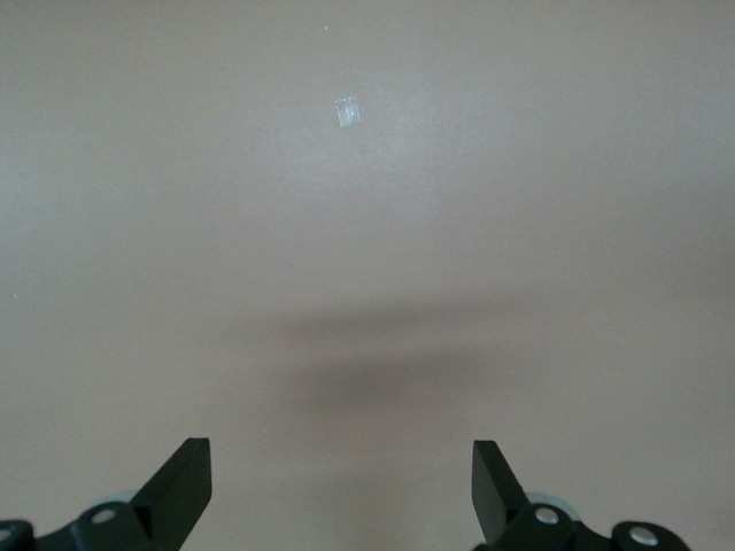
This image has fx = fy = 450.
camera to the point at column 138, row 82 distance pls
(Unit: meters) It's 0.501 m away.
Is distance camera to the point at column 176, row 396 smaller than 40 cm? No
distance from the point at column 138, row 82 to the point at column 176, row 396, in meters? Looks like 0.382 m.
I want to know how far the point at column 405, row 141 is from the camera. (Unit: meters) Close to 0.502 m.
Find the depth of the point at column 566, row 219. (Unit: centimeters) That's 51.1 cm.
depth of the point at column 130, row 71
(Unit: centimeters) 49.9 cm, roughly.
